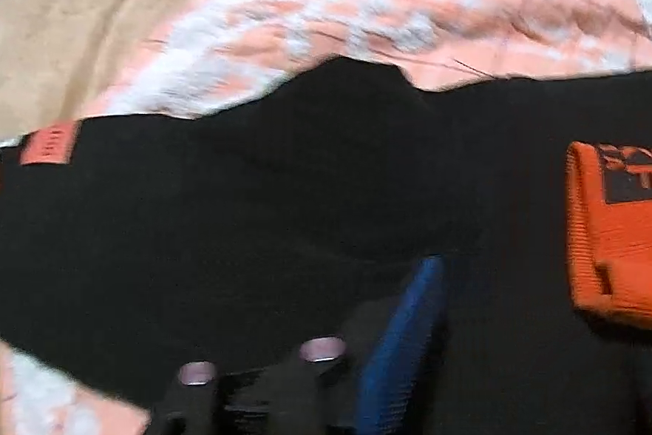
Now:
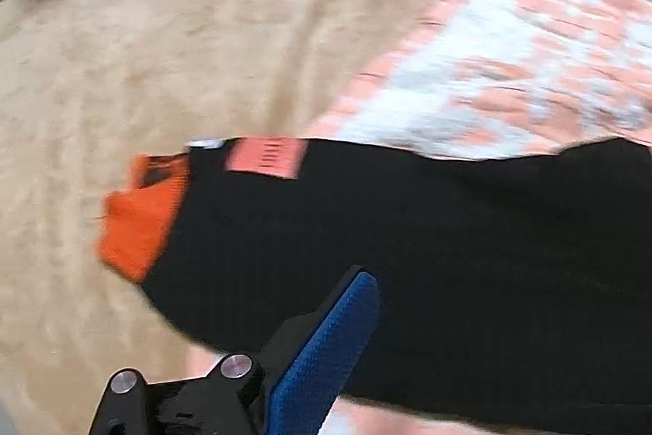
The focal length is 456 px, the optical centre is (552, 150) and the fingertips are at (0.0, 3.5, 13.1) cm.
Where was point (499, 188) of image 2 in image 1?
[219, 140]
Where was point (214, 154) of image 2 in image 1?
[14, 152]
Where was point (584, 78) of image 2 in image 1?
[362, 1]
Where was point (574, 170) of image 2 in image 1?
[286, 104]
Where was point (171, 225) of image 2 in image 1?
out of view
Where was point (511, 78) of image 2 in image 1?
[277, 14]
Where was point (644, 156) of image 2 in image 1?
[388, 79]
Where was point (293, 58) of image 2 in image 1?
[95, 41]
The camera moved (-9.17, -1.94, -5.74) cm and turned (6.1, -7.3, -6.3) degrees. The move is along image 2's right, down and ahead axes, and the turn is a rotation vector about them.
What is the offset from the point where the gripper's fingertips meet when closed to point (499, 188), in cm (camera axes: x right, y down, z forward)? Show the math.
In image 1: (219, 140)
Lens distortion: too large to triangulate
Depth ≈ 23.3 cm
Right of the camera = (x - centre x) · depth / focal length = (499 - 552) · 23.3 / 456 = -2.7 cm
Down from the camera = (y - centre y) · depth / focal length = (188 - 150) · 23.3 / 456 = 1.9 cm
Offset = (right, down, depth) - fingertips = (-2.7, 1.9, 23.3) - (0.0, 3.5, 13.1) = (-2.7, -1.6, 10.2) cm
Between the fingers? no
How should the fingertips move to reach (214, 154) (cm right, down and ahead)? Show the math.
In image 1: (14, 152)
Lens distortion: too large to triangulate
Depth ≈ 20.8 cm
Right of the camera ≈ -19.3 cm
Down from the camera ≈ 0.2 cm
Offset = (right, down, depth) - fingertips = (-19.3, 0.2, 20.8) - (0.0, 3.5, 13.1) = (-19.3, -3.3, 7.7) cm
Between the fingers? no
